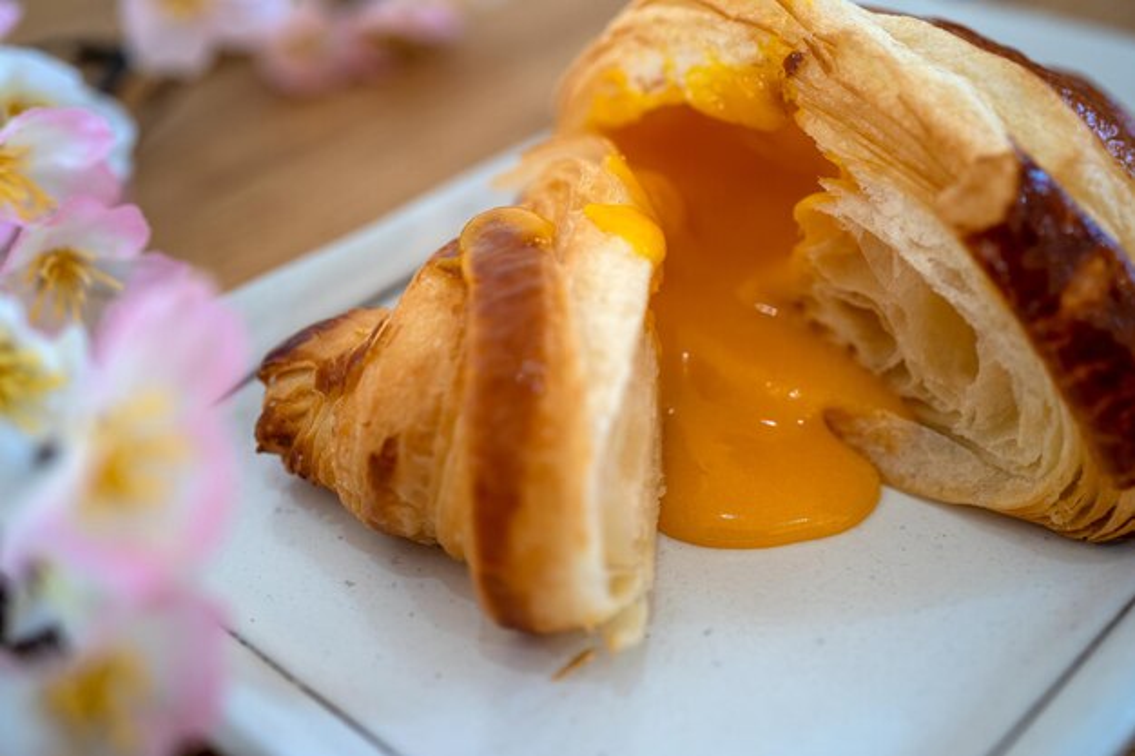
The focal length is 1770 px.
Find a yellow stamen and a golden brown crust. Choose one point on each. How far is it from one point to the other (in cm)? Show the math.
Yellow stamen: at (135, 457), depth ≈ 19.9 cm
Golden brown crust: at (510, 401), depth ≈ 24.3 cm
Difference in the image plane ≈ 4.1 cm
Depth difference = 24.3 - 19.9 = 4.4 cm
Distance = √(difference in the image plane² + depth difference²) = √(4.1² + 4.4²) = 6.0 cm
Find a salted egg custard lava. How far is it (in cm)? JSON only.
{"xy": [738, 319], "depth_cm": 30.5}
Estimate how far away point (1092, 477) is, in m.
0.263
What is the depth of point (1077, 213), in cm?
25.4
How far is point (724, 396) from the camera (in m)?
0.294
